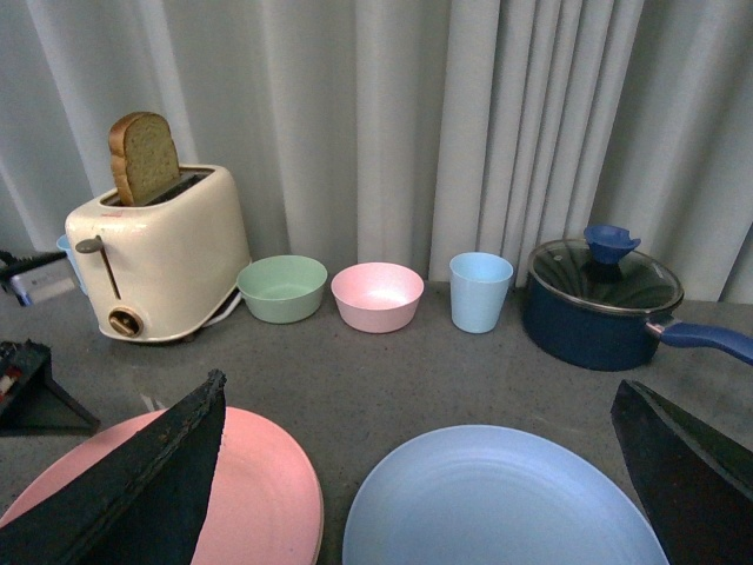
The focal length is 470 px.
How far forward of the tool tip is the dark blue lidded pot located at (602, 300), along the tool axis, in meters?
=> 0.338m.
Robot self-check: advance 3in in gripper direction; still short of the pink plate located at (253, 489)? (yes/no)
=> Yes.
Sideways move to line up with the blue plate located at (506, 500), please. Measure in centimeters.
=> 9.7cm to the right.
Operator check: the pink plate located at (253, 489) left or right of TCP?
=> Left.
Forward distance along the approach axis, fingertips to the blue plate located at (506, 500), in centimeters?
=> 16.6cm.
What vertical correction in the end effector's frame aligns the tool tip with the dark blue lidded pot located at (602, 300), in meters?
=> 0.184m down.
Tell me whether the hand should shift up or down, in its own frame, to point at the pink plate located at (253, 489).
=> Down.
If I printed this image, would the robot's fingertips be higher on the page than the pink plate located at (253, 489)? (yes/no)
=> Yes.
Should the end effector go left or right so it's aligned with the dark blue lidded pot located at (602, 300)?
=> Right.
